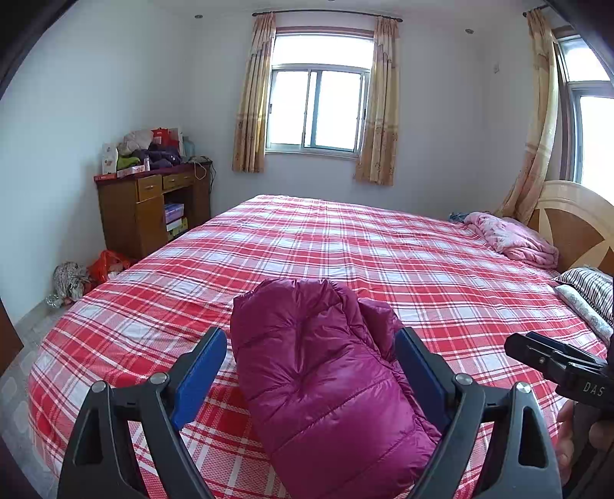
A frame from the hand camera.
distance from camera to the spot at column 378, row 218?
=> 1.252 m
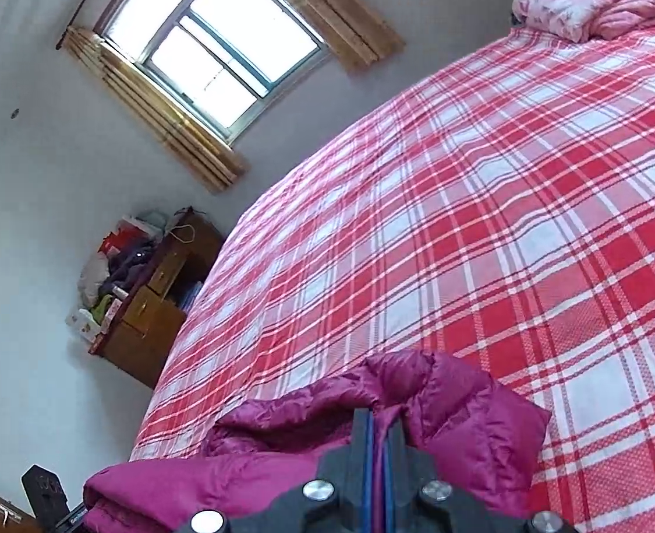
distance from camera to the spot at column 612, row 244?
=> 0.240 m
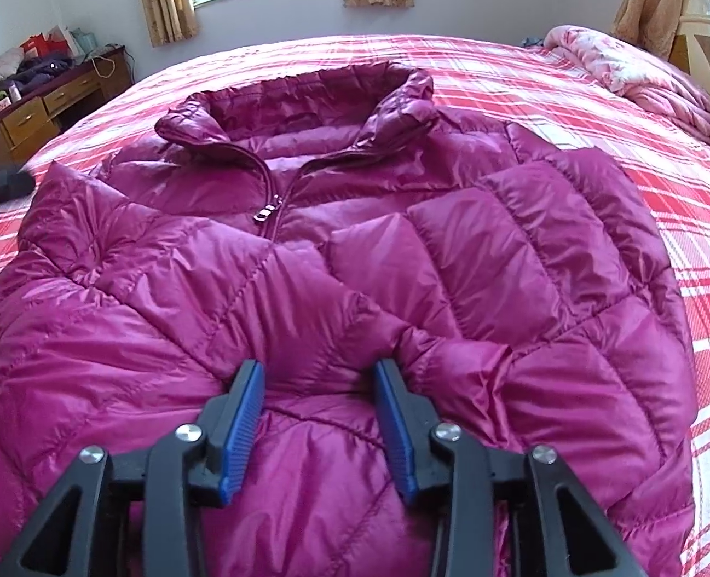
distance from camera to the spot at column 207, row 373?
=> 0.116 m
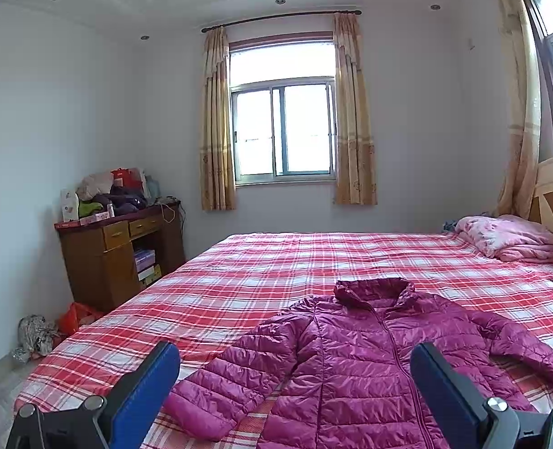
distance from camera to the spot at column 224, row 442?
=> 0.310 m
